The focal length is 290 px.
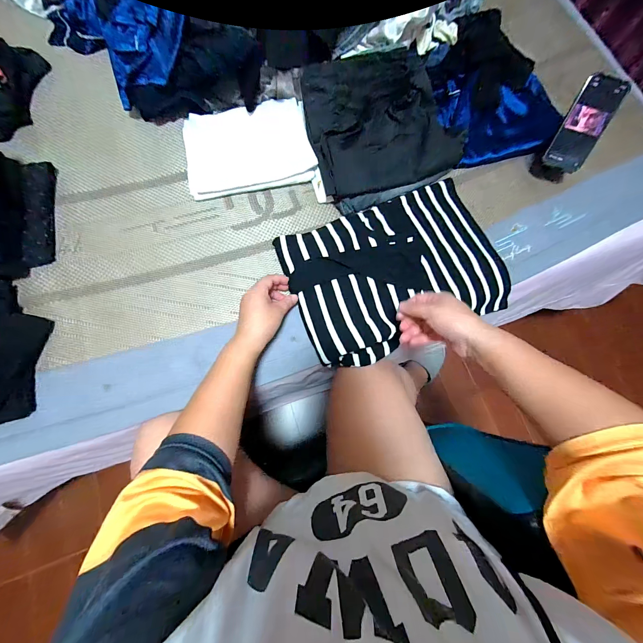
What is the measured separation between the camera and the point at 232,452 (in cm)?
38.7

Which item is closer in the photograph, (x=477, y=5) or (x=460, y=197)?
(x=460, y=197)

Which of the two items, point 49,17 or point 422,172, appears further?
point 49,17

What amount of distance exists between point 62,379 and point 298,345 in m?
0.378

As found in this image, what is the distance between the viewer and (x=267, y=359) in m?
0.504

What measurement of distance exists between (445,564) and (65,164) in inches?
34.87

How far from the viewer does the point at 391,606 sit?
0.794 ft

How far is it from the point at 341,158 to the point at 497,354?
440 millimetres

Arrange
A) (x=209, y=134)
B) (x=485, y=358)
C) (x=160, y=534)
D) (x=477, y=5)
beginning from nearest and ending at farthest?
(x=160, y=534) < (x=485, y=358) < (x=209, y=134) < (x=477, y=5)

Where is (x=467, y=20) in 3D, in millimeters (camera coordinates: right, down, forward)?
(307, -632, 619)

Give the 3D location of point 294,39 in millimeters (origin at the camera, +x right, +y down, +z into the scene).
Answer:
(-52, -538, 562)

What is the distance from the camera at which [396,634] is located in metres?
0.217

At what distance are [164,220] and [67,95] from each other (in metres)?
0.411

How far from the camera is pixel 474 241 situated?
569 millimetres

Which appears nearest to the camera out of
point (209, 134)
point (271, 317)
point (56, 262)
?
point (271, 317)

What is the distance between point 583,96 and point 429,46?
1.033 ft

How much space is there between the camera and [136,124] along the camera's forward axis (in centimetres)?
65.2

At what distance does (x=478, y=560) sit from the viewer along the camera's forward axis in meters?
0.258

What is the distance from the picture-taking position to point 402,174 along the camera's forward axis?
1.940ft

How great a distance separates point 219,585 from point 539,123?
0.942 m

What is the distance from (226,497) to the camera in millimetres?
350

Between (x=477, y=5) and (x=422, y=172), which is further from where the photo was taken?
(x=477, y=5)

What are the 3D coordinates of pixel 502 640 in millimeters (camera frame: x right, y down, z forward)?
(117, 207, 191)
